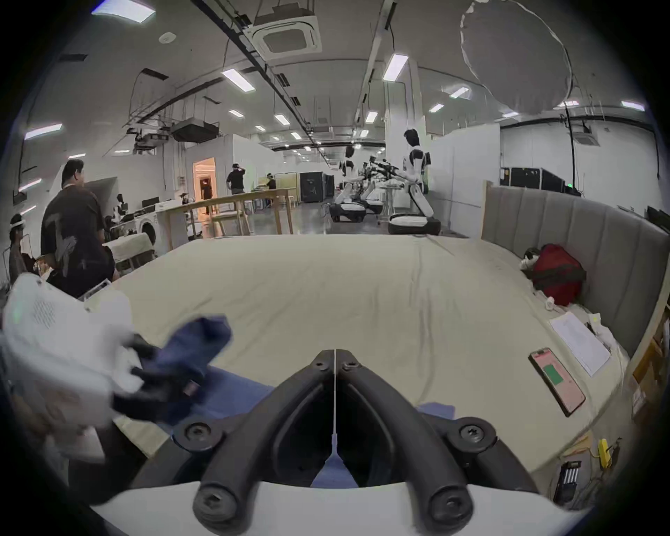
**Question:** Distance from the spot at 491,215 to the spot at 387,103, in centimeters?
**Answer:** approximately 579.6 centimeters

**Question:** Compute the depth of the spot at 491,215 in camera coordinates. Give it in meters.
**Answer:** approximately 0.890 meters

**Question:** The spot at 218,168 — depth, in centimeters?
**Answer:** approximately 572.0 centimeters

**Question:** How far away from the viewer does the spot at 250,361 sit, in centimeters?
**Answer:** approximately 29.4 centimeters

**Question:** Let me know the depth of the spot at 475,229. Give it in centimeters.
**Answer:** approximately 236.9 centimeters

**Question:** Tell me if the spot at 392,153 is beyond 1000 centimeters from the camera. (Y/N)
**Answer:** N

